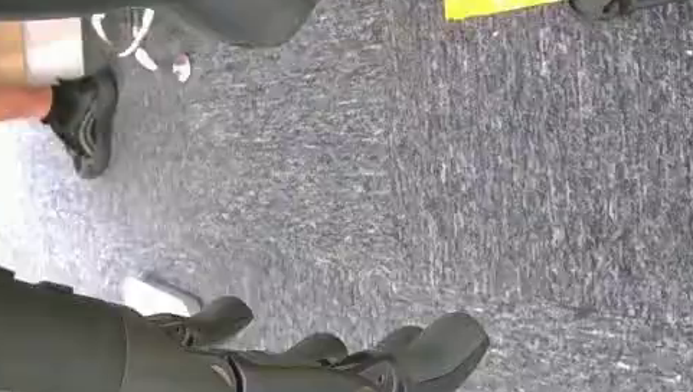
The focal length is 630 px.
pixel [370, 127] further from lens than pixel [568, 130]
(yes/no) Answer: yes
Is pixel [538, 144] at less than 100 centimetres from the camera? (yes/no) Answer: yes
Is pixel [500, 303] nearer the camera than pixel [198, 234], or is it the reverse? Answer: pixel [500, 303]
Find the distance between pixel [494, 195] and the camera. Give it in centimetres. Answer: 70.2
